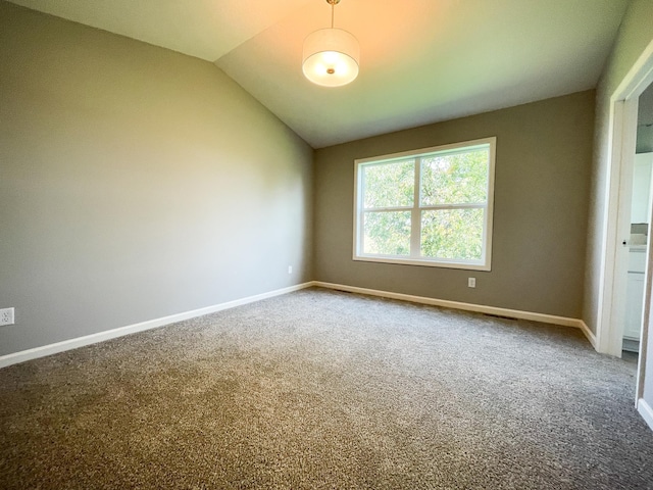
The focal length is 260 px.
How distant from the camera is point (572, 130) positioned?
263 cm

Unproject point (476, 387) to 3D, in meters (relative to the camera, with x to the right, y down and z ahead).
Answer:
(0.93, 0.88, 1.63)

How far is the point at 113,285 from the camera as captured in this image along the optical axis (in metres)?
2.35

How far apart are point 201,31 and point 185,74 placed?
505 millimetres

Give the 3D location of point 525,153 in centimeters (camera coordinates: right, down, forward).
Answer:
(219, -100, 287)

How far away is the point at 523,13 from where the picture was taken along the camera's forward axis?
199 centimetres

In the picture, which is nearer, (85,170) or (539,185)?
(85,170)

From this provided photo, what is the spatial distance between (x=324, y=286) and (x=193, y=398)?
3125 millimetres

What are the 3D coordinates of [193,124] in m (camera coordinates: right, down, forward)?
(-1.45, -1.32, 2.86)

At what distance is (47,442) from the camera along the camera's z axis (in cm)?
116

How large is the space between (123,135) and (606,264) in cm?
418

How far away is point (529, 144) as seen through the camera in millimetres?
2852

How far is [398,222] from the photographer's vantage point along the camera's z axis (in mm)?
3855

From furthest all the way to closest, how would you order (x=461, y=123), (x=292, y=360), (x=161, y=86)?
(x=461, y=123)
(x=161, y=86)
(x=292, y=360)

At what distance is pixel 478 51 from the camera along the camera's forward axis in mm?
2344

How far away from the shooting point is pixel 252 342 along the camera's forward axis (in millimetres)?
2287

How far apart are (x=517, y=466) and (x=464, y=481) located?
0.86 feet

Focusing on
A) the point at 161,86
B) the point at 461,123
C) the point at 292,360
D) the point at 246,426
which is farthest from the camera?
the point at 461,123

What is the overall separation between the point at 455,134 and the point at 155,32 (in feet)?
10.9

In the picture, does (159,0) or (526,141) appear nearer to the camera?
(159,0)

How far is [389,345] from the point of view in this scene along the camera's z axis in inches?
88.0

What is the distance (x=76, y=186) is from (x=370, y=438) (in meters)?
2.77

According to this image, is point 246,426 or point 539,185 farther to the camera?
point 539,185
